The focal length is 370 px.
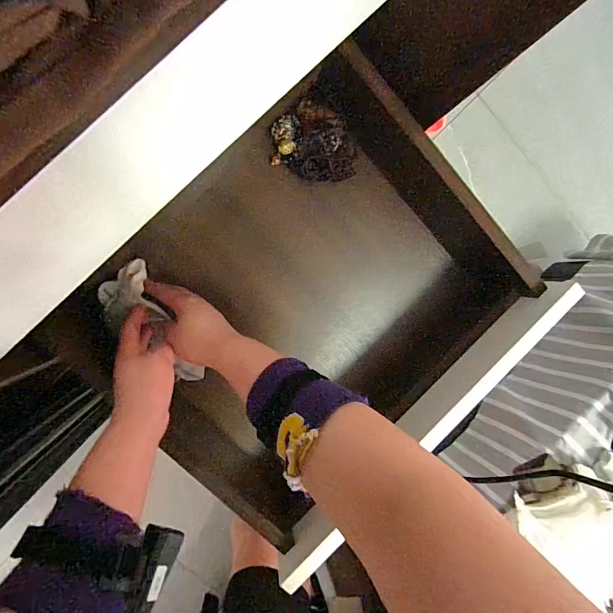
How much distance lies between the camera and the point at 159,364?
36.6 centimetres

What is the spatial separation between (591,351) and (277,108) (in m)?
0.787

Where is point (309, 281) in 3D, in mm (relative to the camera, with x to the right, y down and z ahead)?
(5, -36, 535)

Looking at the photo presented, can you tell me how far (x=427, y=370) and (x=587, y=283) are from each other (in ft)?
2.433

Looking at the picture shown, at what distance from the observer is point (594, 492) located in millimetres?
629

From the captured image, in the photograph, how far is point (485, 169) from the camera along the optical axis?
1406mm

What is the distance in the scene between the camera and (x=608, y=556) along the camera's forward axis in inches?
24.27

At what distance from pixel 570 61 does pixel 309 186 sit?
44.77 inches

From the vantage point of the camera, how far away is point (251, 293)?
20.67 inches

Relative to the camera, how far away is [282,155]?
0.494 m

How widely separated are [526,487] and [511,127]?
1.172 m

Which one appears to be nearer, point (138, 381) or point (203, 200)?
point (138, 381)

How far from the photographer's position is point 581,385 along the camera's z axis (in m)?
0.757

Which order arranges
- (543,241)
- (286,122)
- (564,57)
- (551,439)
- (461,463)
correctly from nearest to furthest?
(286,122), (551,439), (461,463), (564,57), (543,241)

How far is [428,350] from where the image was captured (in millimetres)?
525

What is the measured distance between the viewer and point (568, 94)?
114.8 centimetres

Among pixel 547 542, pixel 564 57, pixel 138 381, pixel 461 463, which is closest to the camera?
pixel 138 381

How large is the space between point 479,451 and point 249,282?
0.676m

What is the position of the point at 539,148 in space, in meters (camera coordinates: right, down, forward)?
(0.787, -0.535, 1.257)

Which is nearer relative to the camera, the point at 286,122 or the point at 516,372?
the point at 286,122

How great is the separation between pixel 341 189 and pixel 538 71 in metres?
1.109

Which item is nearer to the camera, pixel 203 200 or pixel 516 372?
pixel 203 200

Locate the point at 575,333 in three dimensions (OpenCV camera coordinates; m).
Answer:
(0.627, 0.064, 0.869)
